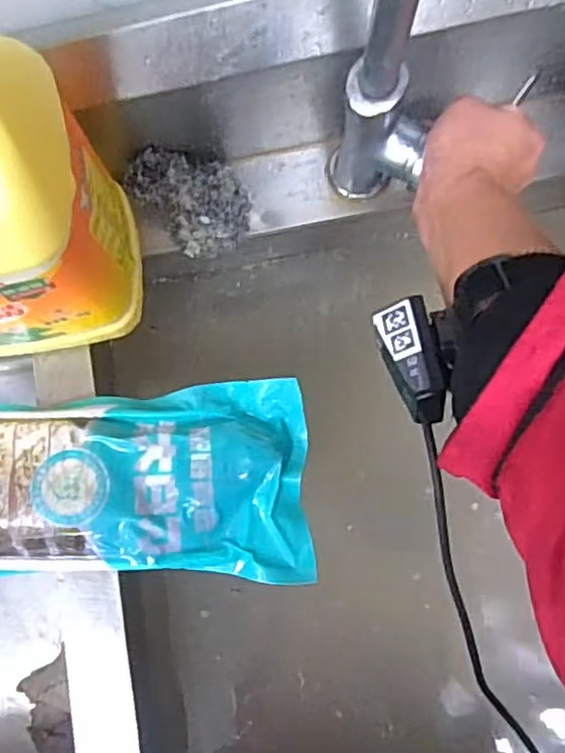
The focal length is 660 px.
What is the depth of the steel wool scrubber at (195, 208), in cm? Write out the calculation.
Edges: (142, 147), (238, 243)
Real size ≈ 11.3 cm
Size in the image = sqrt((238 - 142)^2 + (243 - 147)^2) = 136 px
Depth = focal length * real size / size in the image = 660 * 11.3 / 136 = 54.8 cm
